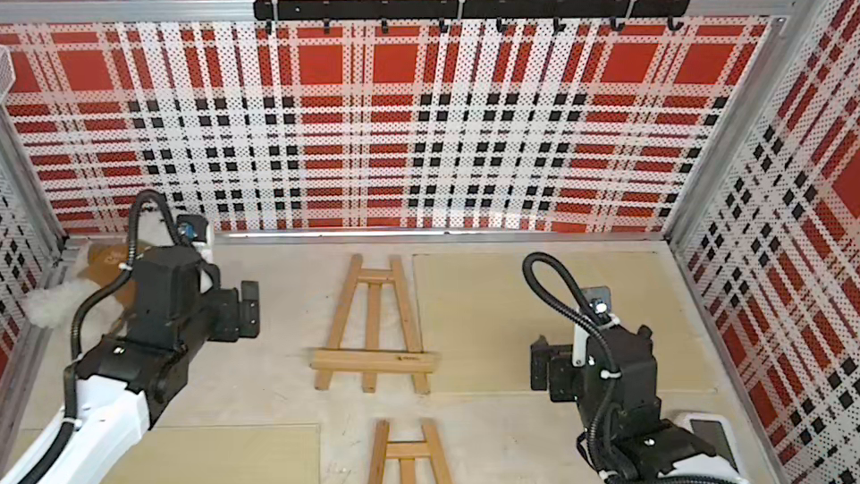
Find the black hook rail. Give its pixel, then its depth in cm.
(501, 8), 90.1 cm
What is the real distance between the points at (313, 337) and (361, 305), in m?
0.108
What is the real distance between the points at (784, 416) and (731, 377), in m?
0.118
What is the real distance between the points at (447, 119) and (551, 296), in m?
0.548
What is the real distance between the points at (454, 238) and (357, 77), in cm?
41.0
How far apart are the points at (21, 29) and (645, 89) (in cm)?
96.1
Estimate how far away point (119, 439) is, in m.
0.544
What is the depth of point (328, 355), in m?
1.065
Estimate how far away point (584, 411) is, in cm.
70.0
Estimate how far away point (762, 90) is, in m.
0.999
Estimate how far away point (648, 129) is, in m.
1.111
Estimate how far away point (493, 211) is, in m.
1.270
